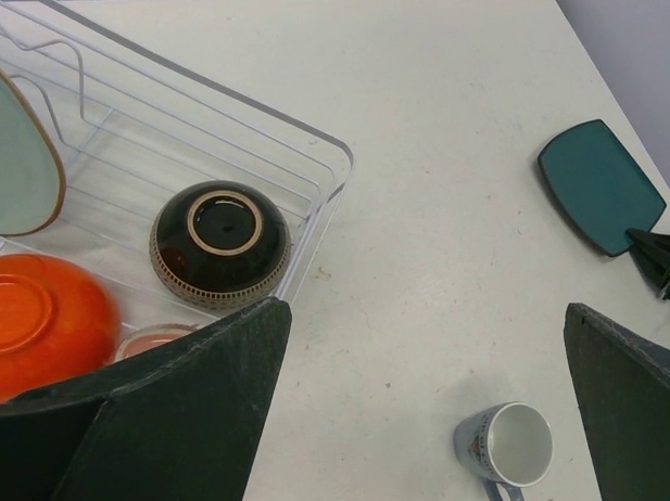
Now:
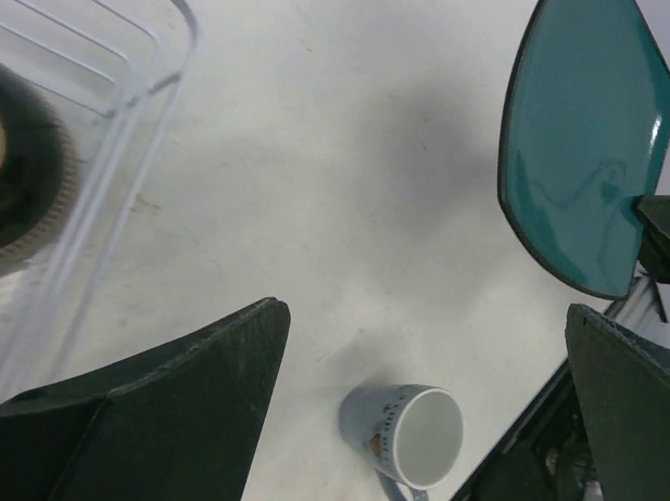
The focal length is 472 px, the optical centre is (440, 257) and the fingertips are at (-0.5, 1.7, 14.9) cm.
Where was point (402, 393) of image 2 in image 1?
[496, 407]
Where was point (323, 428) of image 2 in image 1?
[439, 449]
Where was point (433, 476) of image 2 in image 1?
[529, 476]
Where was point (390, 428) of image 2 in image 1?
[485, 430]
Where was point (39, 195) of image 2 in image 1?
[269, 260]
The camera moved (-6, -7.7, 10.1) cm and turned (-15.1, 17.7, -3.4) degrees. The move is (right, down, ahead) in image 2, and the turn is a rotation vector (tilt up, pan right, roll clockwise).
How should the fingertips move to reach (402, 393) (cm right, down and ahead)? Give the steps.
Match in image 1: (496, 407)
Lens distortion: small
Corrected for the turn = (496, 407) rotated by (15.1, -17.7, 3.4) degrees = (344, 277)
Shift in y = 277 - 393 = -116 px
Pixels from centre = 277 - 257 = 20 px
Depth = (focal length * move down - pixels from centre * move ahead) / shift = (472 * (-7.7) - 20 * 10.1) / (-116) = (-3634.4 - 202) / (-116) = -3836.4 / (-116) = 33.1 cm
Right of the camera = (x - centre x) * depth / focal length = (402 - 440) * 33.1 / 472 = -2.7 cm
Down from the camera = (y - centre y) * depth / focal length = (393 - 257) * 33.1 / 472 = 9.5 cm
From the fingertips = (right, down, depth) - fingertips = (-2.7, 9.5, 33.1) - (-0.5, 1.7, 14.9) = (-2.2, 7.8, 18.2) cm
Would the fingertips close on that exact spot? no
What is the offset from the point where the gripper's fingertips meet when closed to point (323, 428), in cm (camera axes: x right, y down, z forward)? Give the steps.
Match in image 1: (439, 449)
Lens distortion: small
Corrected for the turn = (439, 449) rotated by (15.1, -17.7, 3.4) degrees = (285, 316)
Shift in y = 316 - 428 = -112 px
Pixels from centre = 316 - 257 = 59 px
Depth = (focal length * move down - pixels from centre * move ahead) / shift = (472 * (-7.7) - 59 * 10.1) / (-112) = (-3634.4 - 595.9) / (-112) = -4230.3 / (-112) = 37.8 cm
Right of the camera ~ -9.5 cm
Down from the camera ~ 13.8 cm
From the fingertips = (right, down, depth) - fingertips = (-9.5, 13.8, 37.8) - (-0.5, 1.7, 14.9) = (-9.0, 12.1, 22.9) cm
Would the fingertips close on that exact spot? no
